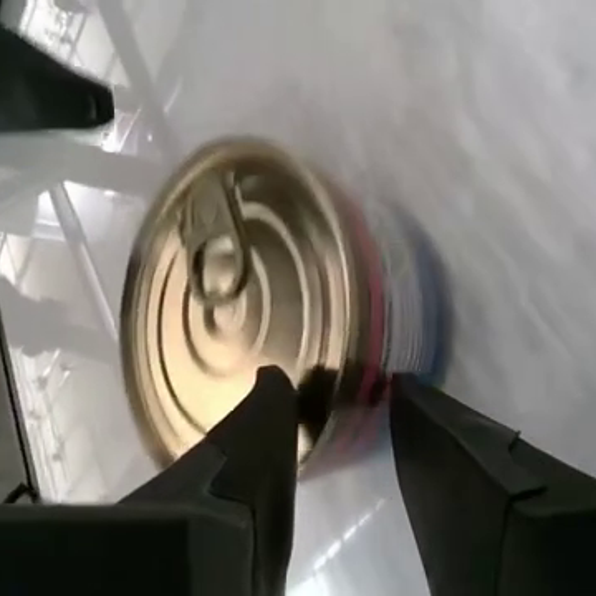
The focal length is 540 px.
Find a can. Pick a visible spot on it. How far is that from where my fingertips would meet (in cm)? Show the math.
Where the fingertips would meet: at (346, 391), depth ≈ 10.9 cm
Can: at (273, 280), depth ≈ 12.3 cm
Ahead = object depth - fingertip depth = 12.3 - 10.9 = 1.4 cm
Right of the fingertips ≈ -1.5 cm
Down from the fingertips ≈ -2.3 cm
Total distance = √(ahead² + right² + down²) = √(1.4² + (-1.5)² + (-2.3)²) = 3.1 cm
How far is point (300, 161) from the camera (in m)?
0.121
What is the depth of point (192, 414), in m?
0.135
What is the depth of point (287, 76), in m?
0.182
